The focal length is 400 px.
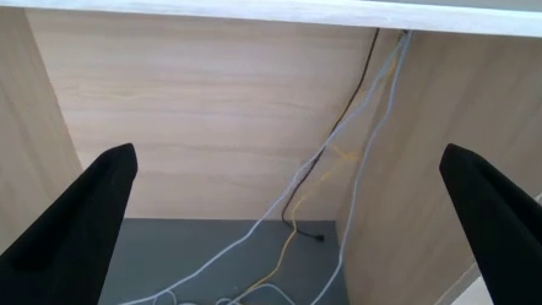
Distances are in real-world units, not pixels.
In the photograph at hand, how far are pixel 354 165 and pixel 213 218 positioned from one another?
47.2 centimetres

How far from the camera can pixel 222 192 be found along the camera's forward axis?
1209 millimetres

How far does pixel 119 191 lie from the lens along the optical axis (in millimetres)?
113

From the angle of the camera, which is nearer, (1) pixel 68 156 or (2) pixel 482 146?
(2) pixel 482 146

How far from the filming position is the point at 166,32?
2.779 ft

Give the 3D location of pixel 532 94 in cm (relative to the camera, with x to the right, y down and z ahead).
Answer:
(33.2, -7.2, 53.1)

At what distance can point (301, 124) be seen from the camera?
1031mm

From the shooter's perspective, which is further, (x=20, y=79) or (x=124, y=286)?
(x=124, y=286)

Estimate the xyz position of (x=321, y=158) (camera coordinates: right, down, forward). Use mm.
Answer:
(138, 19, 1113)

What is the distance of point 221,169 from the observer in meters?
1.14

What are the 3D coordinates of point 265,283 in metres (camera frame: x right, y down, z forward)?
(-0.014, 0.379, 1.168)

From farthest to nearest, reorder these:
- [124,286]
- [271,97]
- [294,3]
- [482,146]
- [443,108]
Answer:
1. [124,286]
2. [271,97]
3. [443,108]
4. [482,146]
5. [294,3]

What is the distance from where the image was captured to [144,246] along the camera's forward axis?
3.996 feet

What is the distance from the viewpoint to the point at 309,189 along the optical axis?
1203mm

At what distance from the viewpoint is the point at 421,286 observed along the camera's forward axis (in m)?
0.77

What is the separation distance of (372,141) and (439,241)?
364mm

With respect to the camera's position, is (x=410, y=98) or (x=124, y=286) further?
(x=124, y=286)

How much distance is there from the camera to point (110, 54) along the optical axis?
34.49 inches

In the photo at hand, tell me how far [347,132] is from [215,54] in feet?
1.26

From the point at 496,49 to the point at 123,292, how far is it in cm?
104.7

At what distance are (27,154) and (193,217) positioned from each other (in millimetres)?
569

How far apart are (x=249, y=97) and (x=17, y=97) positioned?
18.58 inches

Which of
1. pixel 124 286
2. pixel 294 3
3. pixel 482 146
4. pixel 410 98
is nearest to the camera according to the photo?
pixel 294 3
